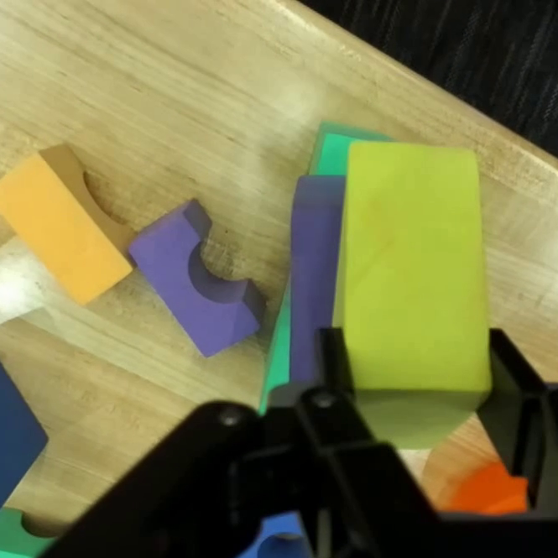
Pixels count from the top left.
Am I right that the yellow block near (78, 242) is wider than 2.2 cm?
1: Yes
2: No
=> 1
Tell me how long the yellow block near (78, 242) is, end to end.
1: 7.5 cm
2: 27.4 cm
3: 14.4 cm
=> 1
